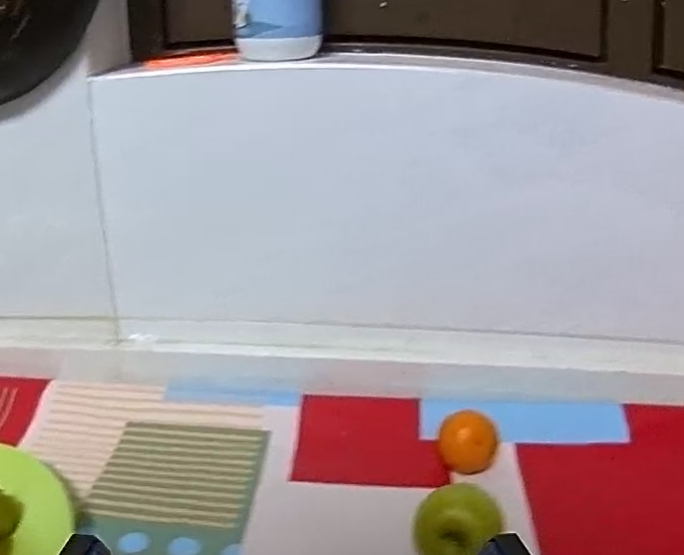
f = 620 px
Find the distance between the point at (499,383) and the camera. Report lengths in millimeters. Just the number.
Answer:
438
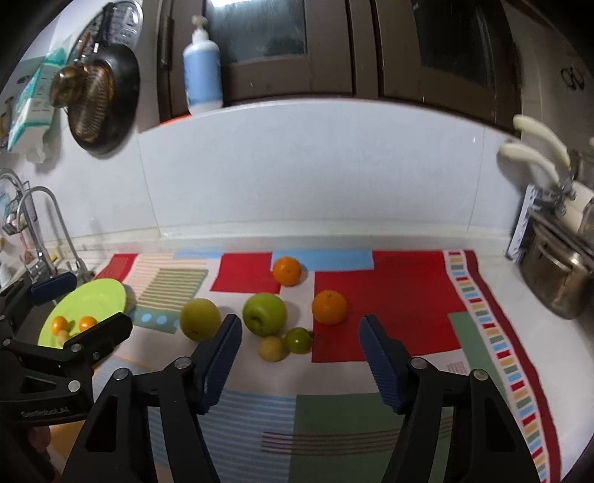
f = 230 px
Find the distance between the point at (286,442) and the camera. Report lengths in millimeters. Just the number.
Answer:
144
